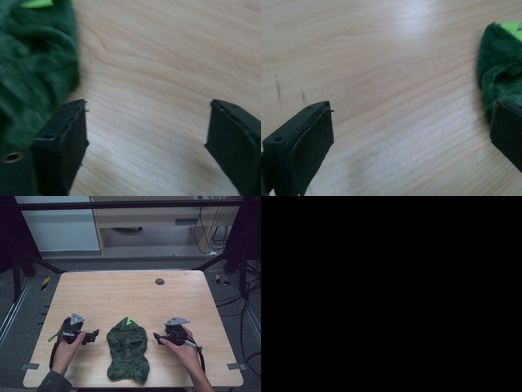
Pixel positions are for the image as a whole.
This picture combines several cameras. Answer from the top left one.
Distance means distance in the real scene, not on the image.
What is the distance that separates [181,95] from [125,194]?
2.77 inches

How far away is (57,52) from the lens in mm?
153

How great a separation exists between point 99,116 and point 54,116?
0.183ft

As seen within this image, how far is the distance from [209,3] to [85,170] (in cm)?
17.1

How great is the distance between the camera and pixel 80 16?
0.187 meters

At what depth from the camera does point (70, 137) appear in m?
0.074

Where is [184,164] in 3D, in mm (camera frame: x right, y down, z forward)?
(30, 37, 117)

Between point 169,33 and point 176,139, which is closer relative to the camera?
point 176,139

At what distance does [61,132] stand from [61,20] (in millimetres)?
127

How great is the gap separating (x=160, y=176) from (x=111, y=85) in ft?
0.222

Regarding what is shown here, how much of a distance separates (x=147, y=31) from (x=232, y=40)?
66 mm

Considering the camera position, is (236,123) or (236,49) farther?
(236,49)

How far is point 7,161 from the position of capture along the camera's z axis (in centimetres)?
6.3

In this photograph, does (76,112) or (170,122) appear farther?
(170,122)

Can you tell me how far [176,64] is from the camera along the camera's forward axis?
0.504 feet

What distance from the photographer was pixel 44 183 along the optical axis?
67 mm

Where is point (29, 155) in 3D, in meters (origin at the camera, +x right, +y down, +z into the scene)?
(-0.031, 0.018, 0.064)

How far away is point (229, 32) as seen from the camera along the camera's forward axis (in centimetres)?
16.7

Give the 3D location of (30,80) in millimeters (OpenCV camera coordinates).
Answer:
(-65, -11, 138)

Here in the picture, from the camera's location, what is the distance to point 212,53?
0.157 meters

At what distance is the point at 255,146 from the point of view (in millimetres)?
66

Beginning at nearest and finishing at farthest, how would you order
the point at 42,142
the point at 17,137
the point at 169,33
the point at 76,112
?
the point at 42,142
the point at 76,112
the point at 17,137
the point at 169,33

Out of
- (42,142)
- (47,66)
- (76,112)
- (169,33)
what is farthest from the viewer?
(169,33)
